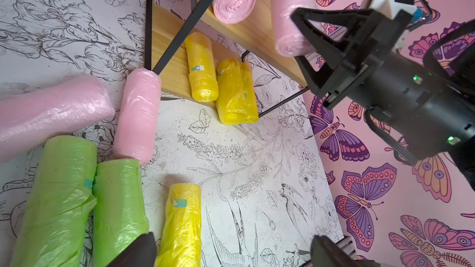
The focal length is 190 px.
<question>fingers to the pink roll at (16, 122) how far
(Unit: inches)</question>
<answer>Roughly 9.4 in.</answer>
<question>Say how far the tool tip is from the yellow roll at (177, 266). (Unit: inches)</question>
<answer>7.6 in away.</answer>
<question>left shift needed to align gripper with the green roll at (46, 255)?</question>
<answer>Yes.</answer>
